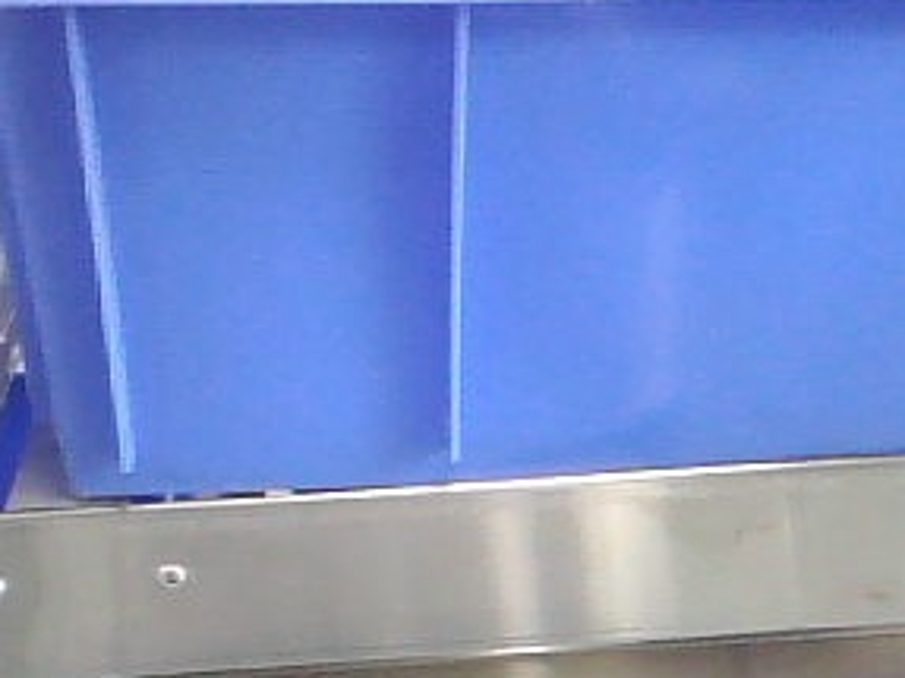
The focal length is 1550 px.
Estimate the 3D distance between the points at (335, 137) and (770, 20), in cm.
12.4
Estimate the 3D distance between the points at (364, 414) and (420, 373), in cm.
2.2
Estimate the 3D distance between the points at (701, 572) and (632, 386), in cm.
7.5
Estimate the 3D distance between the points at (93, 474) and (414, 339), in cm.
10.9
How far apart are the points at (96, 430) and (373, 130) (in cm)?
12.5
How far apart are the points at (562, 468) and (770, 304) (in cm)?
8.4
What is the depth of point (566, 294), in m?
0.464
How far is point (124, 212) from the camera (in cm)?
43.6
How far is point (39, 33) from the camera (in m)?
0.409
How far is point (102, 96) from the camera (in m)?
0.419
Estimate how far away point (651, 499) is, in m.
0.502
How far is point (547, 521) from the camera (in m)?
0.506
